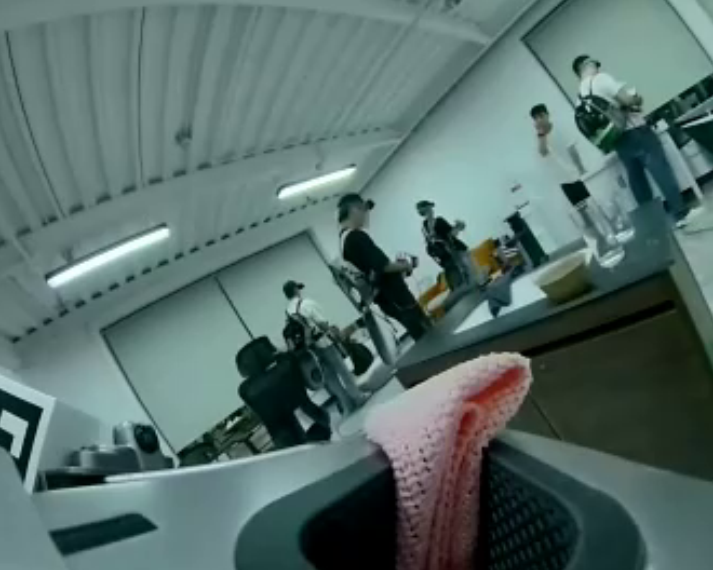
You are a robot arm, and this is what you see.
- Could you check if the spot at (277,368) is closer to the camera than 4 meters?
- yes
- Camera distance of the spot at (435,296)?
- 4.95 meters, roughly.
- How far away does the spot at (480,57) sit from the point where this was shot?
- The camera is 3.34 meters from the spot at (480,57).
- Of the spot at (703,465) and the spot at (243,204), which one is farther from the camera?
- The spot at (243,204) is farther.
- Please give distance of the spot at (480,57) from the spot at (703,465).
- Estimated: 4.48 meters.
